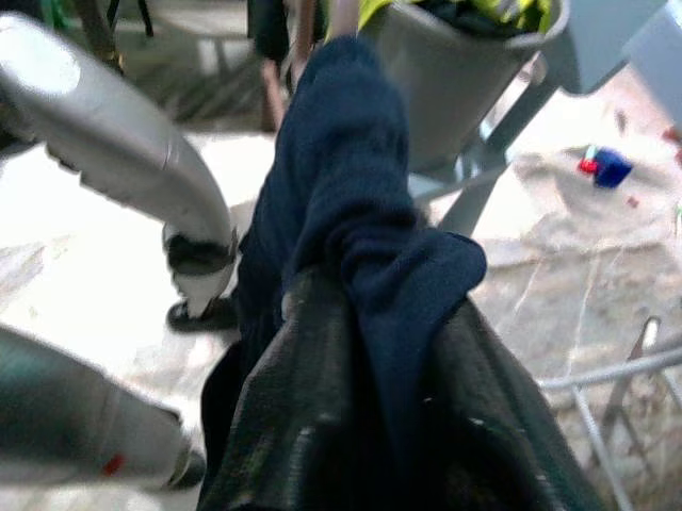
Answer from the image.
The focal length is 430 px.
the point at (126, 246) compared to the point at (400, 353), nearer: point at (400, 353)
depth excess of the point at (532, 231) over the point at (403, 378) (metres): 1.066
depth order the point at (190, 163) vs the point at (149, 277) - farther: point at (149, 277)
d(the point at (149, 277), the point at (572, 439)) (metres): 0.941
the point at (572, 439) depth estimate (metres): 0.892
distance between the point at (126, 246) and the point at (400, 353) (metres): 1.004
